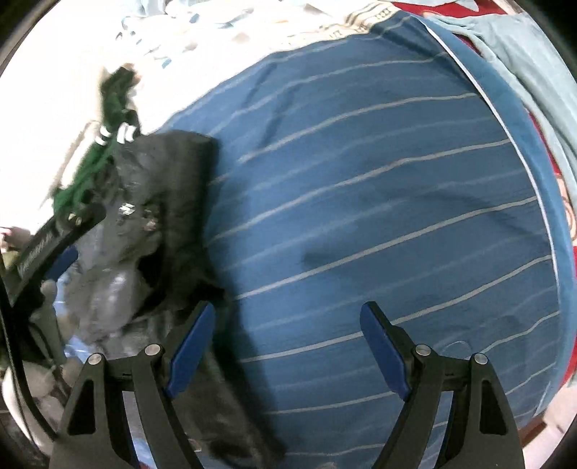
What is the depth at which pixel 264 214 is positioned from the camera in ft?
0.650

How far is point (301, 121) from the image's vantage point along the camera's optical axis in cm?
19.2

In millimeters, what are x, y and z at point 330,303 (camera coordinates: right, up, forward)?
(38, -48, 177)

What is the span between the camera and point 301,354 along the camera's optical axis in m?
0.182

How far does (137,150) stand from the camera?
23.9 cm

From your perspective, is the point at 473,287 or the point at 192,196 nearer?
the point at 473,287

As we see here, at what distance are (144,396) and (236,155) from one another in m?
0.217

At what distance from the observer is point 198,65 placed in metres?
0.242

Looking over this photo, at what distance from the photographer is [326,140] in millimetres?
184

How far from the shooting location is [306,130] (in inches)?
7.47

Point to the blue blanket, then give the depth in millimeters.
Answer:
(379, 202), 167 millimeters

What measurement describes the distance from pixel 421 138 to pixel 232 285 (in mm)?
225

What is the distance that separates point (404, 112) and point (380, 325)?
7.58 inches

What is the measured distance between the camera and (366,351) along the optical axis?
0.166 m

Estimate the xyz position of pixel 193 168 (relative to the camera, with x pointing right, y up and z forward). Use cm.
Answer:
(-9.8, 8.2, 21.6)

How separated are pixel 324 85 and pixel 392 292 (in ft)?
0.690

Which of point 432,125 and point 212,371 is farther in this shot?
point 212,371

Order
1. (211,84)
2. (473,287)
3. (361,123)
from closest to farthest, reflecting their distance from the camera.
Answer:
(473,287) < (361,123) < (211,84)
